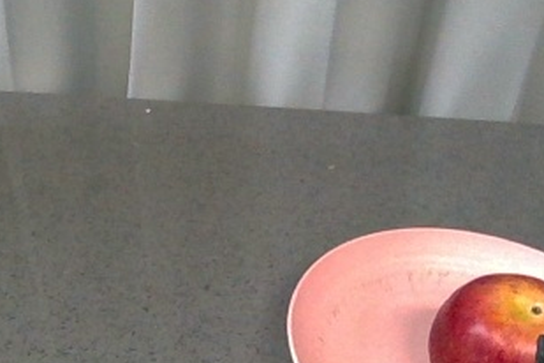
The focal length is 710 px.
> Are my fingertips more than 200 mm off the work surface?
Yes.
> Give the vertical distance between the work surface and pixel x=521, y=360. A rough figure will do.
60 mm.
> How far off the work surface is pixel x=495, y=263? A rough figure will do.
19 mm.
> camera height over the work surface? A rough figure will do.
311 mm.
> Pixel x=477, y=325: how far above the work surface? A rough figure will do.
64 mm.
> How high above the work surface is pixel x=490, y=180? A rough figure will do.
0 mm.
